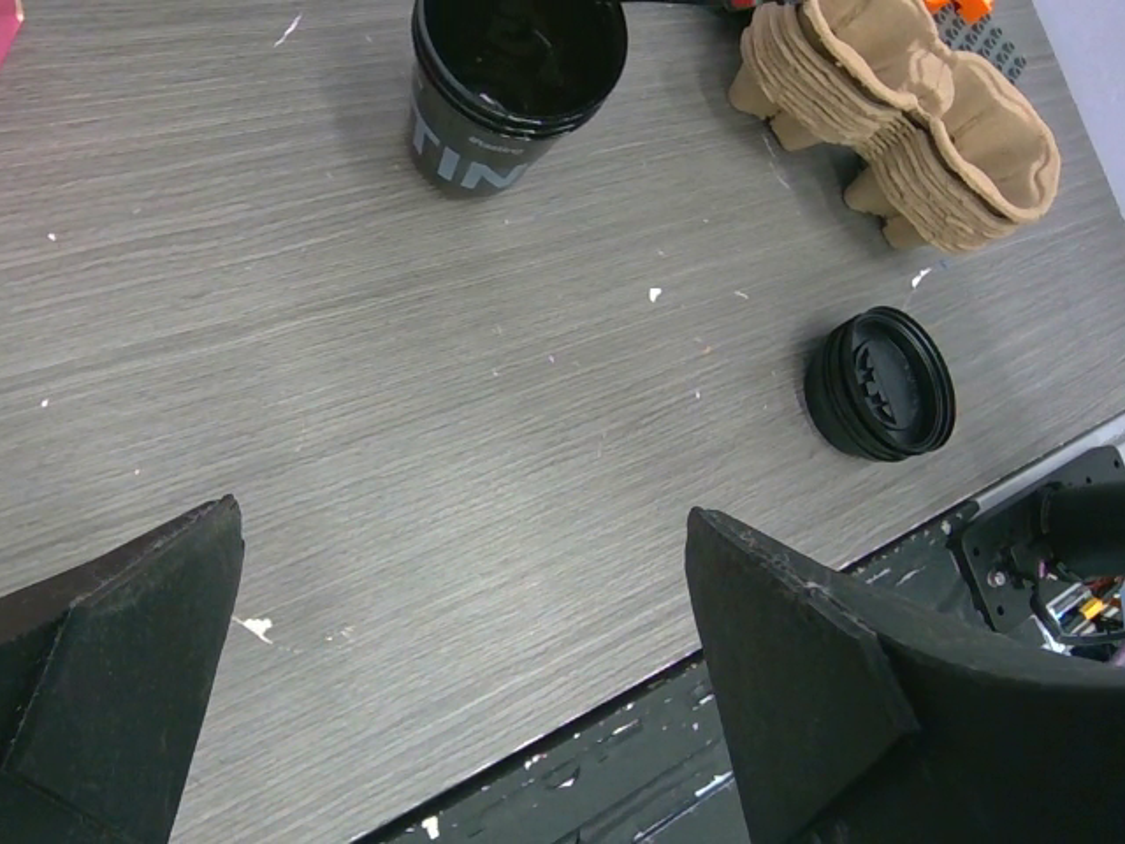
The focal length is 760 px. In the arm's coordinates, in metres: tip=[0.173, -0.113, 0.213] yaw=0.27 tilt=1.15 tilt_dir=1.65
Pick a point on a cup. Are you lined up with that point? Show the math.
Cup: at (519, 65)
Going straight down, the gripper lands at: (292, 569)
Error right in the picture ≈ 0.081 m
Error up in the picture ≈ 0.230 m
Picture right, in the arm's axes = (cos(yaw), sin(yaw)) = (cos(0.27), sin(0.27)) = (0.964, 0.267)
Picture up, in the arm's axes = (-sin(yaw), cos(yaw)) = (-0.267, 0.964)
Move = error right × picture right + error up × picture up = 0.081 × (0.964, 0.267) + 0.230 × (-0.267, 0.964) = (0.017, 0.243) m
Goal = tip + move = (0.173, -0.113) + (0.017, 0.243) = (0.190, 0.130) m
Distance to move = √(0.017² + 0.243²) = 0.244 m
Lined up (within 0.02 m)? 0.244 ≥ 0.02, so no
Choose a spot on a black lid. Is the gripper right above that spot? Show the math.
Black lid: at (881, 396)
Going straight down, the gripper lands at: (292, 569)
Error right in the picture ≈ 0.342 m
Error up in the picture ≈ 0.107 m
Picture right, in the arm's axes = (cos(yaw), sin(yaw)) = (cos(0.27), sin(0.27)) = (0.964, 0.267)
Picture up, in the arm's axes = (-sin(yaw), cos(yaw)) = (-0.267, 0.964)
Move = error right × picture right + error up × picture up = 0.342 × (0.964, 0.267) + 0.107 × (-0.267, 0.964) = (0.301, 0.194) m
Goal = tip + move = (0.173, -0.113) + (0.301, 0.194) = (0.474, 0.081) m
Distance to move = √(0.301² + 0.194²) = 0.358 m
Lined up (within 0.02 m)? 0.358 ≥ 0.02, so no
